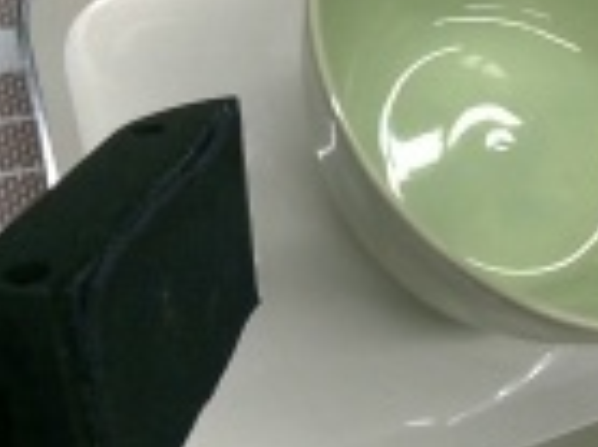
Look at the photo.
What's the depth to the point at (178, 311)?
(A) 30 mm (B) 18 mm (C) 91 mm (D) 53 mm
C
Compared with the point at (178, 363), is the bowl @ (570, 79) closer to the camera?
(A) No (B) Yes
A
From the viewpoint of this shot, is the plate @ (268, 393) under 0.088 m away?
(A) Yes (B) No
B
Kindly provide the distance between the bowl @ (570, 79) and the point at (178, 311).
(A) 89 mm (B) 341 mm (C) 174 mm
C
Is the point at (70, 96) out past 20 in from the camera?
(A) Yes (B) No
B
